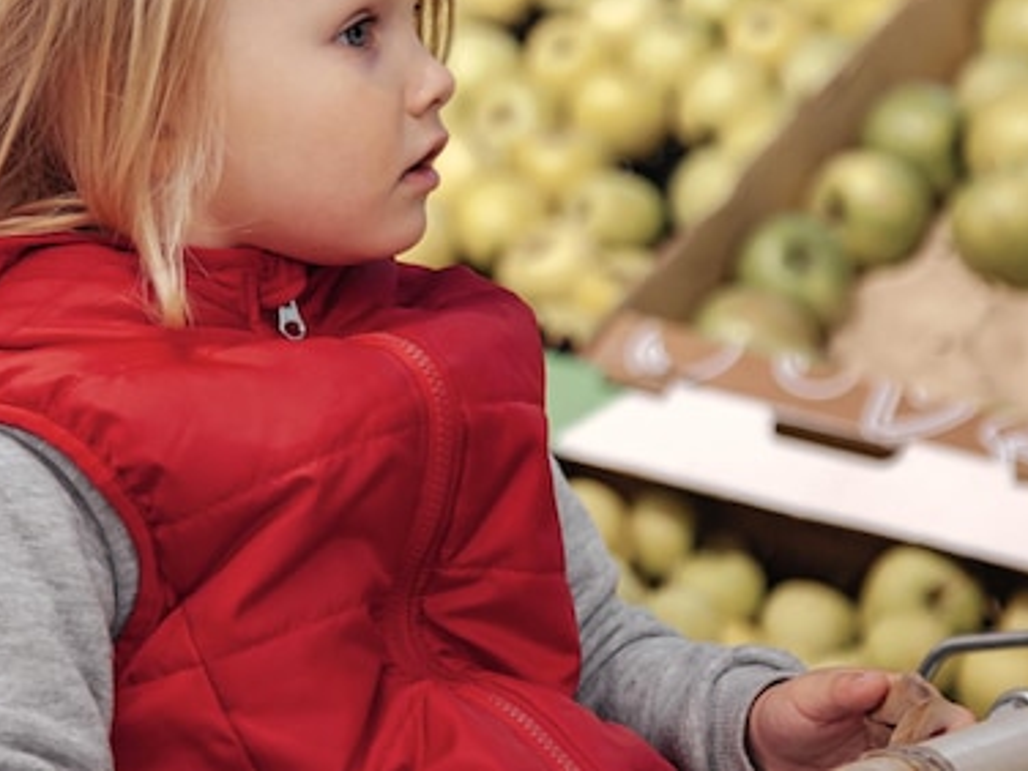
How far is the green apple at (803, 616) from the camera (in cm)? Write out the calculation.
Edges: (759, 621), (858, 621)
True size ≈ 9.0 cm
Size in pixels = 858 - 759 = 99 px
Focal length ≈ 2320 px
Distance from the camera = focal length × true size / size in pixels = 2320 × 9.0 / 99 = 210.9 cm
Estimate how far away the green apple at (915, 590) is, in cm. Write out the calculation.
Edges: (859, 594), (986, 600)
True size ≈ 11.4 cm
Size in pixels = √((986 - 859)² + (600 - 594)²) = 127 px
Distance from the camera = focal length × true size / size in pixels = 2320 × 11.4 / 127 = 208.3 cm
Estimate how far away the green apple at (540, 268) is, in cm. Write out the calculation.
Edges: (510, 289), (586, 230)
True size ≈ 11.3 cm
Size in pixels = √((586 - 510)² + (289 - 230)²) = 96 px
Distance from the camera = focal length × true size / size in pixels = 2320 × 11.3 / 96 = 273.1 cm
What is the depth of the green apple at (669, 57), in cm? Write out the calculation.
Edges: (694, 21), (639, 76)
True size ≈ 10.4 cm
Size in pixels = √((694 - 639)² + (76 - 21)²) = 78 px
Distance from the camera = focal length × true size / size in pixels = 2320 × 10.4 / 78 = 309.3 cm
